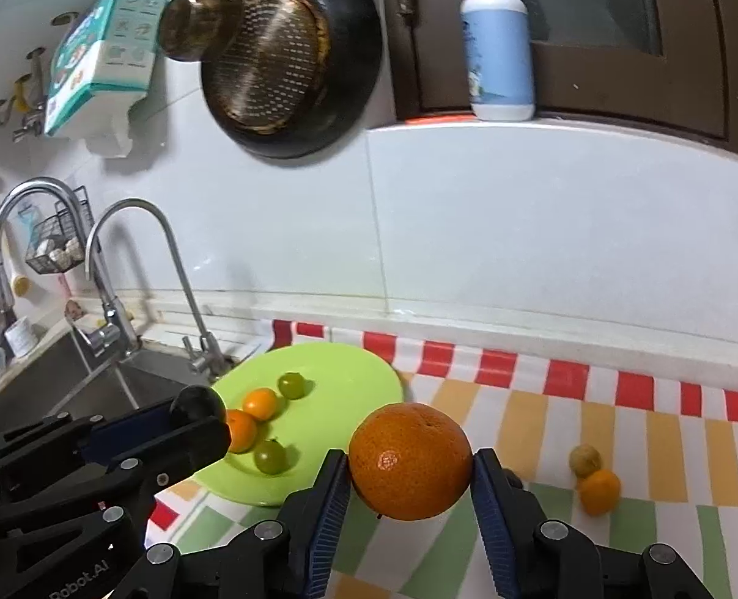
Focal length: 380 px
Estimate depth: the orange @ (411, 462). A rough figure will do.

10 centimeters

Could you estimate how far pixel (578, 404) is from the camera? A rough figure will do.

30 centimeters

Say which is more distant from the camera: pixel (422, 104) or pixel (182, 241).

pixel (182, 241)

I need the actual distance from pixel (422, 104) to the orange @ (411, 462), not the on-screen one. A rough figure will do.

38 centimeters

